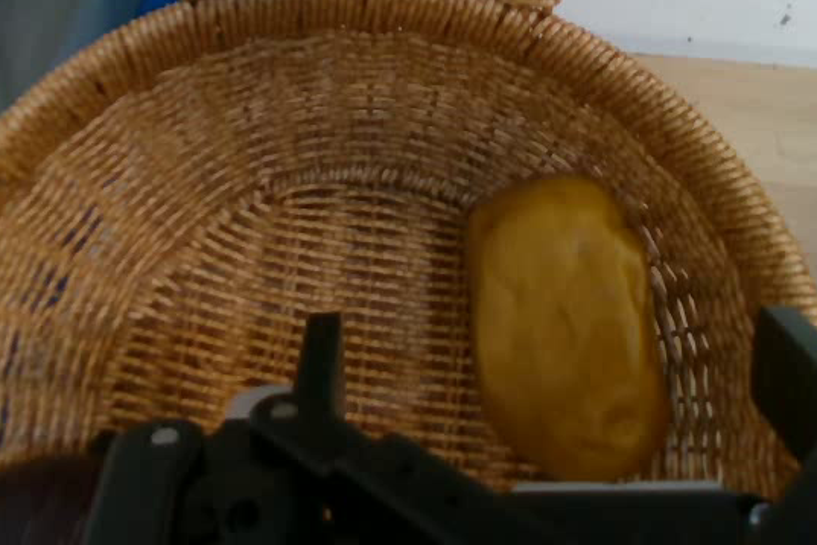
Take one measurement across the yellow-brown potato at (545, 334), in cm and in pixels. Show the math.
True size ≈ 5.2 cm
Edges: (474, 346), (654, 316)
Apparent size = √((654 - 474)² + (346 - 316)²) = 182 px
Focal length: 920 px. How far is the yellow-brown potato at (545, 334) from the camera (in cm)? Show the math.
Distance from the camera = focal length × true size / apparent size = 920 × 5.2 / 182 = 26.3 cm
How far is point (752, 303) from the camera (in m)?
0.260
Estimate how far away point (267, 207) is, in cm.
32.9
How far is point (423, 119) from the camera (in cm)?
32.1
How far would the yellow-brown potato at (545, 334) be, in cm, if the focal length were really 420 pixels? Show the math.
Distance from the camera = focal length × true size / apparent size = 420 × 5.2 / 182 = 12.0 cm
